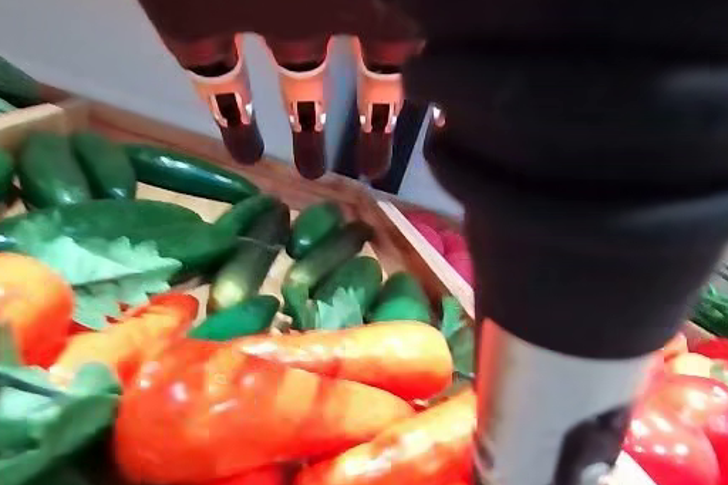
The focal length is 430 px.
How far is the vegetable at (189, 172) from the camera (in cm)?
43.0
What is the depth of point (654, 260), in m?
0.057
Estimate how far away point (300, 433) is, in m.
0.143
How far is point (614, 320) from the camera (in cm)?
6.4
